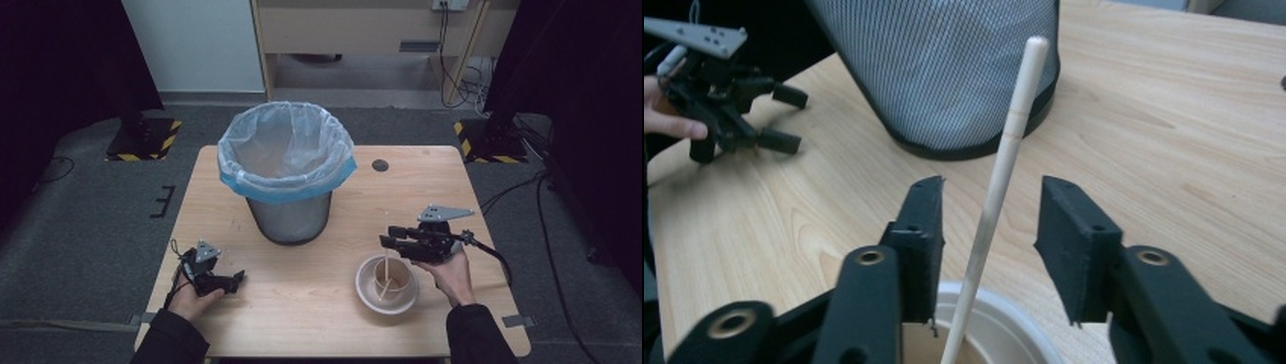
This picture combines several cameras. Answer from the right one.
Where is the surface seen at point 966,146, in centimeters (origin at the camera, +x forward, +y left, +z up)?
(29.6, -0.2, 3.2)

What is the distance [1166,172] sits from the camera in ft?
0.814

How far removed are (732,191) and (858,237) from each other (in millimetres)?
190

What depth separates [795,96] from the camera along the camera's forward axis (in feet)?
1.410

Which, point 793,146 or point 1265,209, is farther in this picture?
point 793,146

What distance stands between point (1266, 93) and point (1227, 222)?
0.145m

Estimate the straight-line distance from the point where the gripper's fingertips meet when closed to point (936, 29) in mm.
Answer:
158

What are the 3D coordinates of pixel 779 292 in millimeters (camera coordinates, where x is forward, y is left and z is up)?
(258, 146, -88)

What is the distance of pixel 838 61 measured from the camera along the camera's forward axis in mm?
519

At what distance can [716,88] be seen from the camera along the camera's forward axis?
0.340 metres

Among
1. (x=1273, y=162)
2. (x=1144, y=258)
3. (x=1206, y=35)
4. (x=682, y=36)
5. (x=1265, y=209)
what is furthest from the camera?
(x=1206, y=35)

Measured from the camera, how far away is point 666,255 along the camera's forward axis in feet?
1.041

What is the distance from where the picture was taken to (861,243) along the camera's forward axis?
0.892ft

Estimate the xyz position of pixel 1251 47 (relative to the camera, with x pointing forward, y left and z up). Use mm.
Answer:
(316, -278, 129)

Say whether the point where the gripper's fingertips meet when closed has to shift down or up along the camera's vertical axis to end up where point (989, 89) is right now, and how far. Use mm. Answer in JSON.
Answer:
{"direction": "up", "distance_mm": 81}

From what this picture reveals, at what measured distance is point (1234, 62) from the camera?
30.8 centimetres

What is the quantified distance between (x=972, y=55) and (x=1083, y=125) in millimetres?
127

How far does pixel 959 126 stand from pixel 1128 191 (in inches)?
5.62

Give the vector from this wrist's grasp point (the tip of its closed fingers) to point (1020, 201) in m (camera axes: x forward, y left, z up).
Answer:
(0.150, -0.036, -0.009)

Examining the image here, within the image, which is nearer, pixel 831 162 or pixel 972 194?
pixel 972 194

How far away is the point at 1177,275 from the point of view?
0.205 feet

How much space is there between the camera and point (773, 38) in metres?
1.074

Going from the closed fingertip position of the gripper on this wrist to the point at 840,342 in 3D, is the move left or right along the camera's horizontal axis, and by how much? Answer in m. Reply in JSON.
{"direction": "left", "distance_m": 0.027}

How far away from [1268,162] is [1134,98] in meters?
0.116

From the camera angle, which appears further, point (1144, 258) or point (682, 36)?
point (682, 36)

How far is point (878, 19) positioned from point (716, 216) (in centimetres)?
27.5

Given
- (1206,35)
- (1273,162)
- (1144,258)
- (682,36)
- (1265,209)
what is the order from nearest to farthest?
(1144,258) < (1265,209) < (1273,162) < (682,36) < (1206,35)
